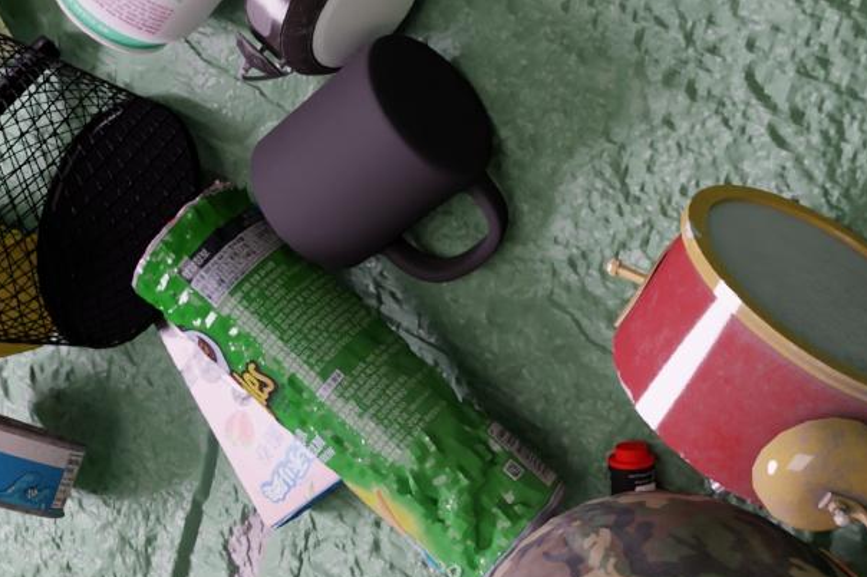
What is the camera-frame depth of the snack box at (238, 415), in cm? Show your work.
Edge pixels: (170, 324), (286, 522)
Actual span across the view ≈ 12.3 cm
Span in the image = sqrt((286 - 170)^2 + (522 - 324)^2) = 229 px
Focal length ≈ 1320 px
Distance from the camera = focal length * actual span / span in the image = 1320 * 12.3 / 229 = 70.9 cm
